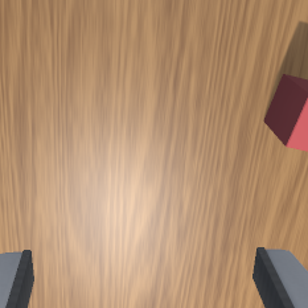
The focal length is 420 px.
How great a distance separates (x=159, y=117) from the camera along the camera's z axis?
18.7cm

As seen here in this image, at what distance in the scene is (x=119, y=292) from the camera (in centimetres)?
23.4

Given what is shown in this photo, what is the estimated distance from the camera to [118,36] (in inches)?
6.60

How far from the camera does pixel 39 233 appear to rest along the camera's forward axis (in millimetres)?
210

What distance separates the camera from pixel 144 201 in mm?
207

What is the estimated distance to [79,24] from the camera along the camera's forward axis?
6.44 inches

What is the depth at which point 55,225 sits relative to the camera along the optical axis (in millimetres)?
209
